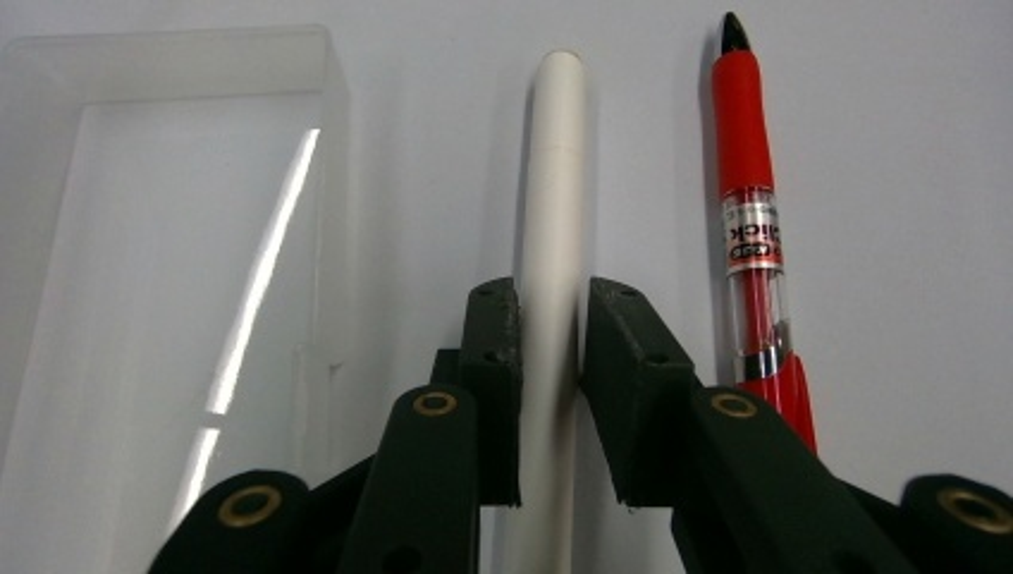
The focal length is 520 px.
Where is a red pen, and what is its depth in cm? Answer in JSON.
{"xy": [768, 364], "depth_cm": 10.3}
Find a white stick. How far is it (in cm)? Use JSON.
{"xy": [538, 524], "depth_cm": 8.3}
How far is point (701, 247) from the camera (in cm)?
12.2
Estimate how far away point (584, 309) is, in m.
0.10
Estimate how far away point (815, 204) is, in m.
0.12
